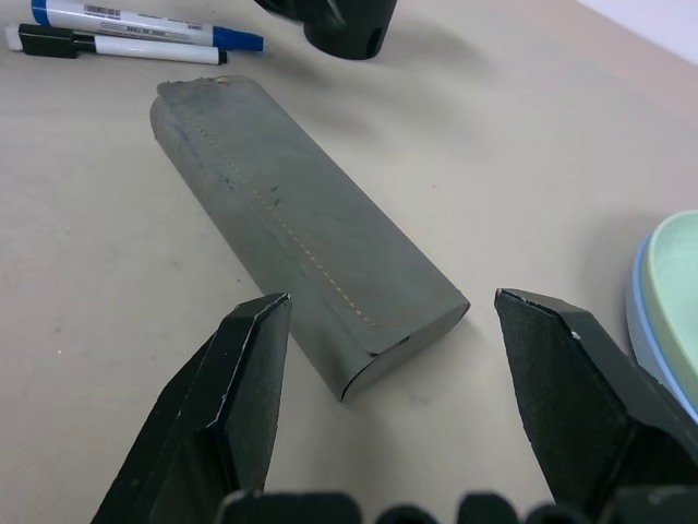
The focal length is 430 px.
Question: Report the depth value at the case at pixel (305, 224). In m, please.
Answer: Looks like 0.146 m.

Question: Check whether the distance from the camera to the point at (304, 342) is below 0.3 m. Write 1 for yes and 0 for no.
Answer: 1

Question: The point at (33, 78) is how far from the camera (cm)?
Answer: That's 20.5 cm.

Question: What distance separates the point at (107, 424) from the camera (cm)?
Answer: Roughly 11.9 cm.

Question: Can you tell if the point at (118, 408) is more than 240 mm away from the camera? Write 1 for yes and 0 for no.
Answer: 0

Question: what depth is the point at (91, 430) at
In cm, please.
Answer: Roughly 11.6 cm from the viewpoint.

